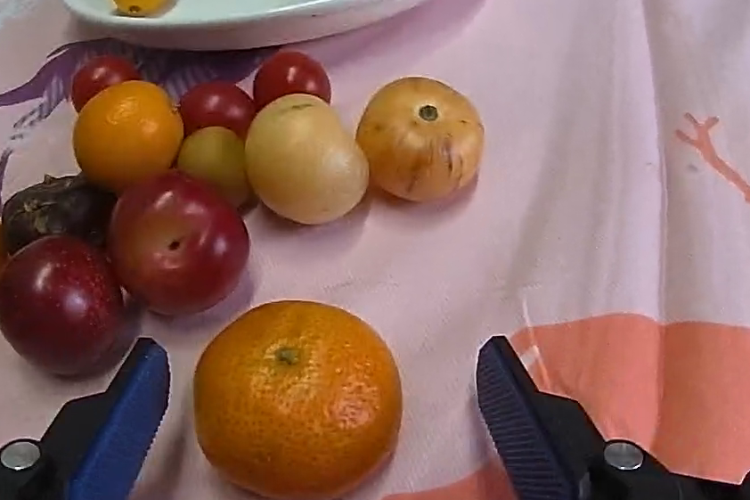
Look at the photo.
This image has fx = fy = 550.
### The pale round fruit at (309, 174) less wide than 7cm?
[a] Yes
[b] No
[a]

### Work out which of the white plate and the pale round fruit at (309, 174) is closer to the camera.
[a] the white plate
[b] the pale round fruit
[b]

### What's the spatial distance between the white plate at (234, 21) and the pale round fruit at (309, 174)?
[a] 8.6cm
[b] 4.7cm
[a]

